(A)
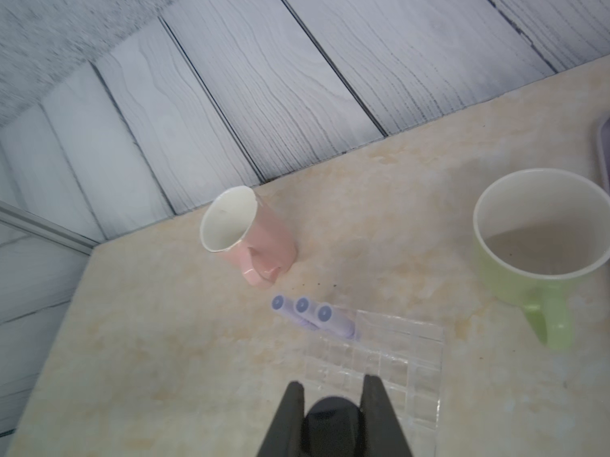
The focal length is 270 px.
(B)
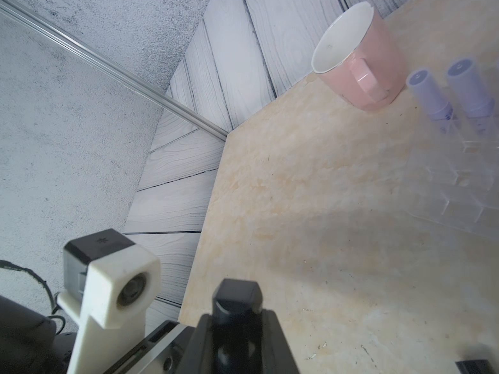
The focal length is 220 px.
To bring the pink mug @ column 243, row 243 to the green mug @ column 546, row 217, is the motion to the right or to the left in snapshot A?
Right.

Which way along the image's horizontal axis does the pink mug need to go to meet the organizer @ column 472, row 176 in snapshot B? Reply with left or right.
Right.

